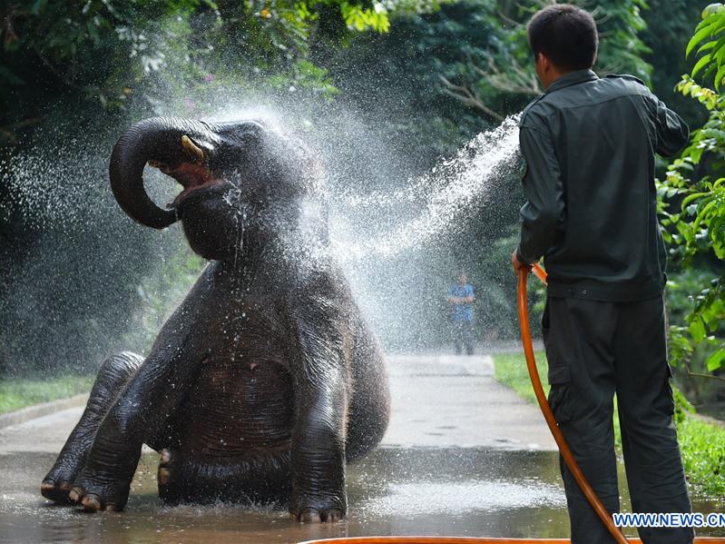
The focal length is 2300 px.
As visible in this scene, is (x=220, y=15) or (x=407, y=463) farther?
(x=220, y=15)

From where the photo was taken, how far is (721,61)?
11.1m

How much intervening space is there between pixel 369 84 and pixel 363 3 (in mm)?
19469

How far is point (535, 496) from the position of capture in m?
12.8

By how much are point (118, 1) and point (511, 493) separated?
434 inches

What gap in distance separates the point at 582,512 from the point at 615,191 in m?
1.07

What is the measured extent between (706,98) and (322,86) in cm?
1032

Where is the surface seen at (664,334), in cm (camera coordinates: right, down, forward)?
(102, 21, 780)

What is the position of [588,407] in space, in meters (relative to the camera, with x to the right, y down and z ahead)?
(0.74, 0.44, 7.53)

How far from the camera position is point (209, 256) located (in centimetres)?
1205

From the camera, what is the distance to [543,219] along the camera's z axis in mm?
7543

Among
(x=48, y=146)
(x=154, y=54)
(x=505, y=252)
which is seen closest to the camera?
(x=154, y=54)

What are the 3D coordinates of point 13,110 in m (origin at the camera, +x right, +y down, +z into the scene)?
(-4.50, -2.08, 29.66)

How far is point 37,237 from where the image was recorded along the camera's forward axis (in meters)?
30.0

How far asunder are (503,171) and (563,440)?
727 cm

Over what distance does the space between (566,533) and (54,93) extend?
64.8 ft

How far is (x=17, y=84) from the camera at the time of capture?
28473 millimetres

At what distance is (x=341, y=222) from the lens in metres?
19.0

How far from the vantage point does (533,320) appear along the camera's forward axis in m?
36.9

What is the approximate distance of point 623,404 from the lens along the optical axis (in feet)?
25.6

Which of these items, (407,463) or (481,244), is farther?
(481,244)

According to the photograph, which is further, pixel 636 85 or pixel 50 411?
pixel 50 411

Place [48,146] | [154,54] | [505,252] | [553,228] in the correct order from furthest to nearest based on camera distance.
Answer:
1. [505,252]
2. [48,146]
3. [154,54]
4. [553,228]
